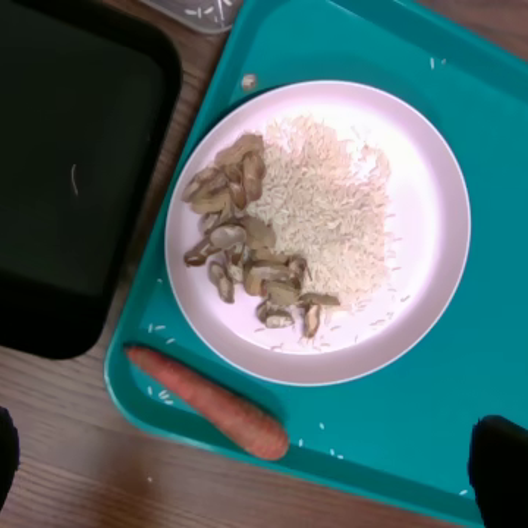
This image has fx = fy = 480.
Query: Am I right that the round white plate is wider than 32 centimetres?
Result: no
Query: Checking: how far is the round white plate from my camera right now? Roughly is fine.
Result: 32 centimetres
